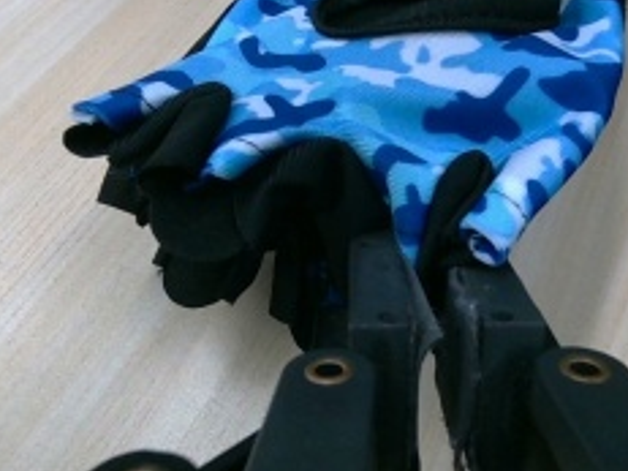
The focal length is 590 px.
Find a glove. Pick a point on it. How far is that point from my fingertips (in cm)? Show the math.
Where the fingertips would meet: at (426, 267), depth ≈ 11.2 cm
Glove: at (398, 55), depth ≈ 8.9 cm
Ahead = object depth - fingertip depth = 8.9 - 11.2 = -2.3 cm
Right of the fingertips ≈ -0.6 cm
Down from the fingertips ≈ -3.3 cm
Total distance = √(ahead² + right² + down²) = √((-2.3)² + (-0.6)² + (-3.3)²) = 4.1 cm
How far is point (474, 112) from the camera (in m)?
0.082
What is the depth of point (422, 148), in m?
0.084
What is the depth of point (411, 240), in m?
0.090
